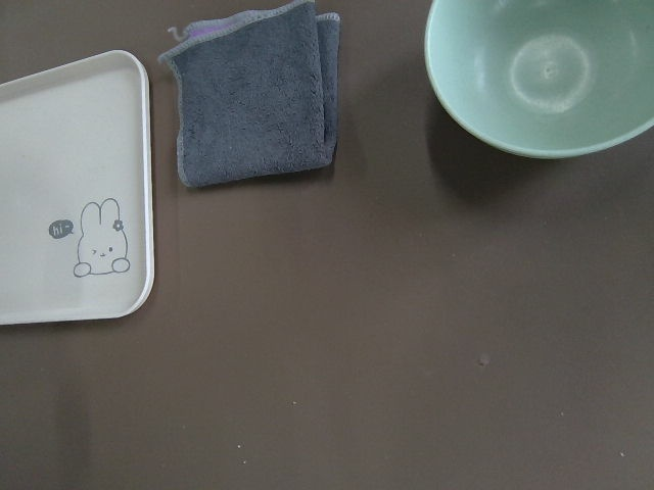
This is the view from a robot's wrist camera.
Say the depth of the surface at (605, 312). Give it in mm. 269 millimetres or so.
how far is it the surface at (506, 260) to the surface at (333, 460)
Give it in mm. Just about 173 millimetres.
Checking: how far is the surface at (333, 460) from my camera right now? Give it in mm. I'd say 315 millimetres.
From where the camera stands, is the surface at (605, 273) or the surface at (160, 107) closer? The surface at (605, 273) is the nearer one.
